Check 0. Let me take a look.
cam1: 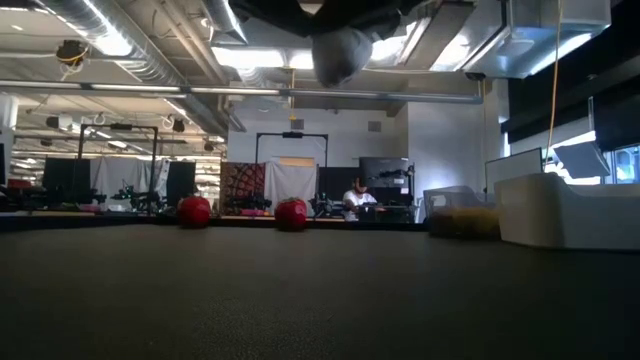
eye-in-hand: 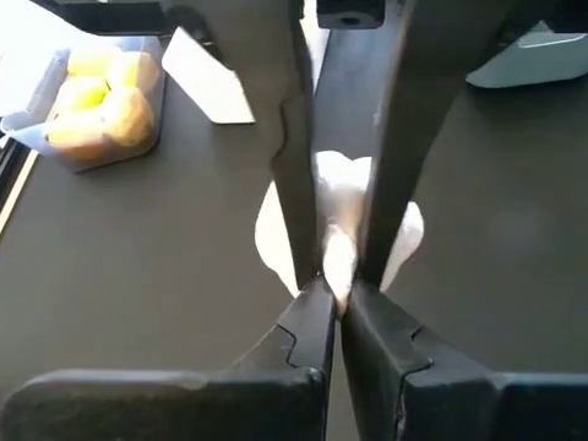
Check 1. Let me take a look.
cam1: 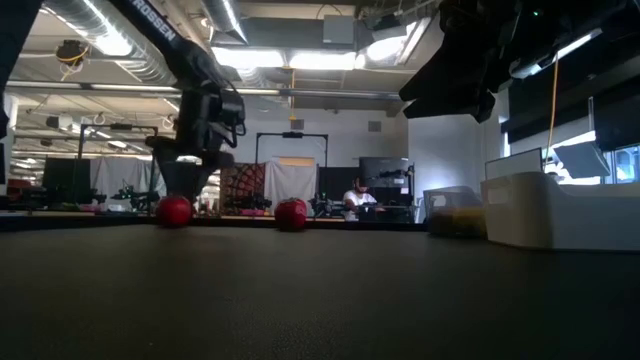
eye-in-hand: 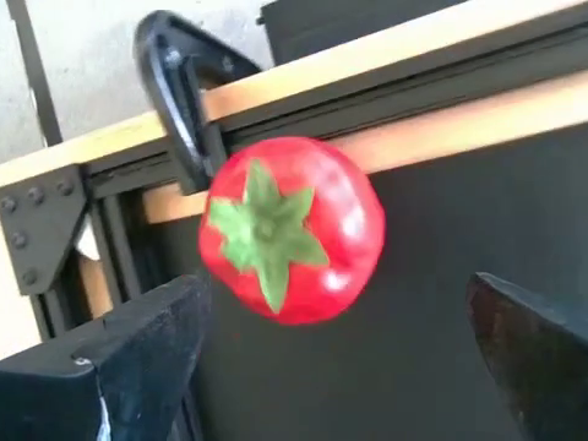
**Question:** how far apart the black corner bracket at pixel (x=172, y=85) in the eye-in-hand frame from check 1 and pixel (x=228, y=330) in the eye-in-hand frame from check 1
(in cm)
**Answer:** 11.9

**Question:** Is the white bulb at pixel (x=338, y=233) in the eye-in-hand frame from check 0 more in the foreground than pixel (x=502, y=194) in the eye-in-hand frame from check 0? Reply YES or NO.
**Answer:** YES

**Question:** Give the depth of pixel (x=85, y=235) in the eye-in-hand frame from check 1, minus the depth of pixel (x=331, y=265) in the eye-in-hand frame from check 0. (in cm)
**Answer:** 9.9

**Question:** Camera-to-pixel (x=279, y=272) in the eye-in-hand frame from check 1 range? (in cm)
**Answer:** 13.2

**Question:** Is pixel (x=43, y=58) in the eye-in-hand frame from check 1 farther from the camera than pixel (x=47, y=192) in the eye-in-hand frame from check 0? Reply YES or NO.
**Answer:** YES

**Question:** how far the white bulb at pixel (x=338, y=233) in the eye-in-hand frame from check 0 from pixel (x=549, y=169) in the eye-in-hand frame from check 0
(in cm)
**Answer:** 27.8

